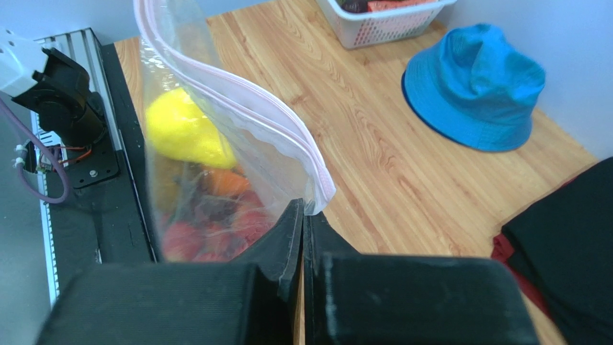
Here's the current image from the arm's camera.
range delta the point at 367,97 minus the point at 524,224 (centimetres): 16.6
the point at 115,40 distance from viewpoint (centimetres): 71.8
nearer item, the point at 58,111 vs the point at 568,120: point at 58,111
est. distance the point at 405,178 to the point at 568,120 (centimetres): 34.0
camera depth of the point at 459,81 (centimetres): 53.7
